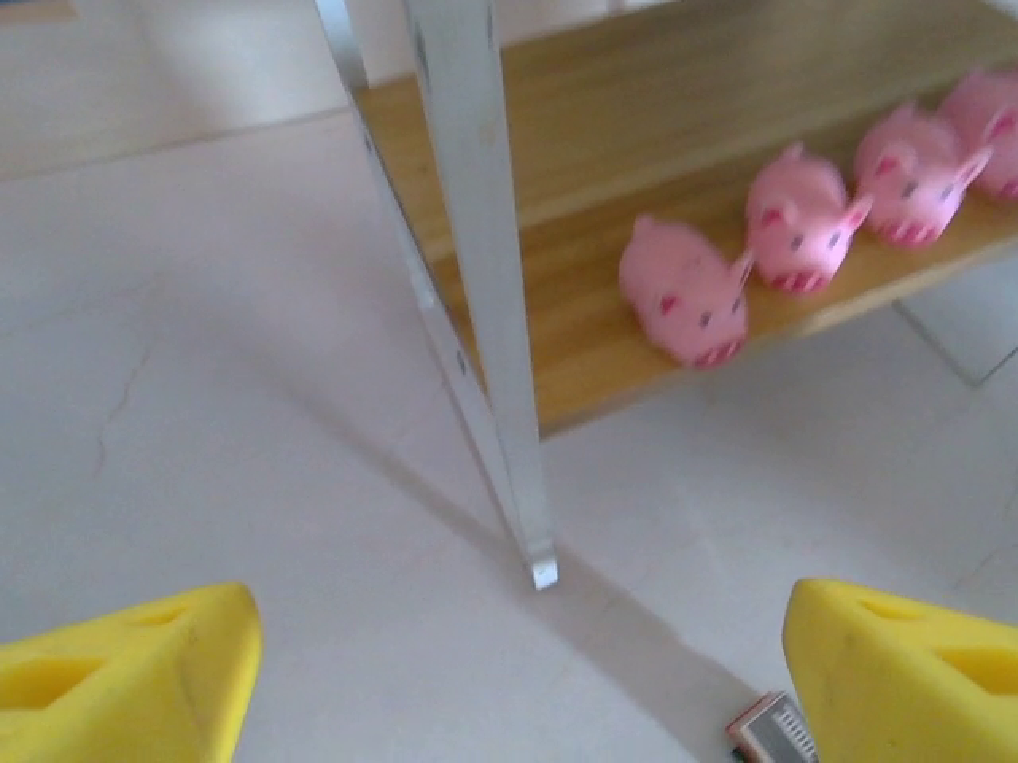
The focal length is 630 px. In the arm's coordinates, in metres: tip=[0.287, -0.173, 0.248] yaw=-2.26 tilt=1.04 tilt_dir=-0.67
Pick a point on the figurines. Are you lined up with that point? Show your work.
Figurines: pixel (687, 294)
Spot straight below the gripper: (540, 739)
Gap right in the image ≈ 0.048 m
Gap up in the image ≈ 0.098 m
Image right, in the arm's axes = (cos(yaw), sin(yaw)) = (cos(-2.26), sin(-2.26)) = (-0.636, -0.772)
Image up, in the arm's axes = (-sin(yaw), cos(yaw)) = (0.772, -0.636)
Move = gap right × image right + gap up × image up = 0.048 × (-0.636, -0.772) + 0.098 × (0.772, -0.636) = (0.045, -0.099) m
Goal = tip + move = (0.287, -0.173) + (0.045, -0.099) = (0.332, -0.272) m
Length of the move = √(0.045² + (-0.099)²) = 0.109 m
Lined up (within 0.02 m)? 0.109 ≥ 0.02, so no
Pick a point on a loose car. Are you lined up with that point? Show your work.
Loose car: pixel (775, 732)
Spot straight below the gripper: (540, 739)
Gap right in the image ≈ 0.095 m
Gap up in the image ≈ -0.001 m
Image right, in the arm's axes = (cos(yaw), sin(yaw)) = (cos(-2.26), sin(-2.26)) = (-0.636, -0.772)
Image up, in the arm's axes = (-sin(yaw), cos(yaw)) = (0.772, -0.636)
Move = gap right × image right + gap up × image up = 0.095 × (-0.636, -0.772) + (-0.001) × (0.772, -0.636) = (-0.061, -0.073) m
Goal = tip + move = (0.287, -0.173) + (-0.061, -0.073) = (0.226, -0.246) m
Length of the move = √((-0.061)² + (-0.073)²) = 0.095 m
Lined up (within 0.02 m)? 0.095 ≥ 0.02, so no
